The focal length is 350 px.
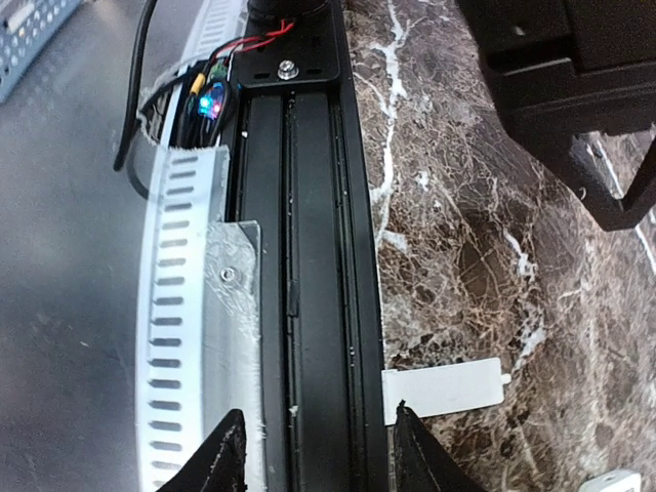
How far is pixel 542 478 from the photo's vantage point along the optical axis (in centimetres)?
13.1

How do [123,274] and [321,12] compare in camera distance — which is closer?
[123,274]

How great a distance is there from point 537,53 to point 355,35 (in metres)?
0.23

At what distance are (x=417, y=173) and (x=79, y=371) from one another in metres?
0.23

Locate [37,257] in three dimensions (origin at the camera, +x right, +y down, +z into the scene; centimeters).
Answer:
(-18.9, 0.7, 18.4)

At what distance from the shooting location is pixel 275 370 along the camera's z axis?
0.16 metres

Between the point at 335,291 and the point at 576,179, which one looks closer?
the point at 576,179

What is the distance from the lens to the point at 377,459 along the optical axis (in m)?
0.14

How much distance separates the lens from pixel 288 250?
0.18 m

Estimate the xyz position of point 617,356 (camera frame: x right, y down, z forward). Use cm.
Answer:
(17.7, 6.5, 14.9)

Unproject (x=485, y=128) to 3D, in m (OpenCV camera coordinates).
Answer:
(0.110, -0.078, 0.204)

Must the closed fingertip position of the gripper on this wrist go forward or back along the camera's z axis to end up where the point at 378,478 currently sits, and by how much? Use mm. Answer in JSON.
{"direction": "forward", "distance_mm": 47}

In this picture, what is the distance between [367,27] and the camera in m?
0.24

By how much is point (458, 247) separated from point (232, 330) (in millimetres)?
124

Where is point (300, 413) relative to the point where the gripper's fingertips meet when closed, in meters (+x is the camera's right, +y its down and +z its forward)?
(-0.009, 0.027, 0.060)

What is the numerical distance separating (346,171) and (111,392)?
0.18 meters

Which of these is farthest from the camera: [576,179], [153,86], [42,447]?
[153,86]

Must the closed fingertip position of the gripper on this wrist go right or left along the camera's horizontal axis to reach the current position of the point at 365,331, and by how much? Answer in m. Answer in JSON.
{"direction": "right", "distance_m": 0.022}

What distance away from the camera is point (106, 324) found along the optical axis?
168 millimetres

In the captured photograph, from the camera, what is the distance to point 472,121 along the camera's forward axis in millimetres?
207

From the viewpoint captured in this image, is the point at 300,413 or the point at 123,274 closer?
the point at 300,413

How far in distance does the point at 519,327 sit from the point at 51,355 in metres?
0.27

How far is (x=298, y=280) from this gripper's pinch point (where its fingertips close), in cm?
9.0

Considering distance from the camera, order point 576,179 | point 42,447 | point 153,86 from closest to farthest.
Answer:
point 576,179, point 42,447, point 153,86

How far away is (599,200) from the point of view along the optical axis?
0.09 metres

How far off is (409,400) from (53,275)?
22.0 centimetres

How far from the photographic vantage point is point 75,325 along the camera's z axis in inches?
6.62
